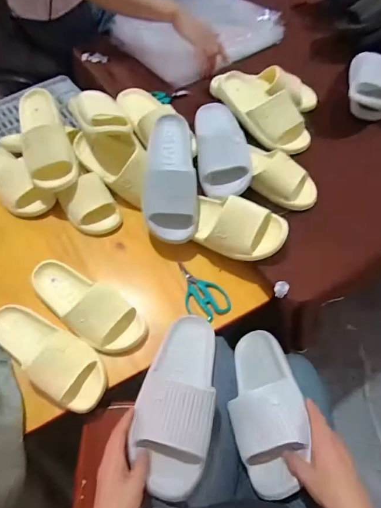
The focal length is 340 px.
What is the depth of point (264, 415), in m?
0.516
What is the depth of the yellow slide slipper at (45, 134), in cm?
73.5
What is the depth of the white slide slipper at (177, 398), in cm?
54.5
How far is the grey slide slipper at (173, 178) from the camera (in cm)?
67.9
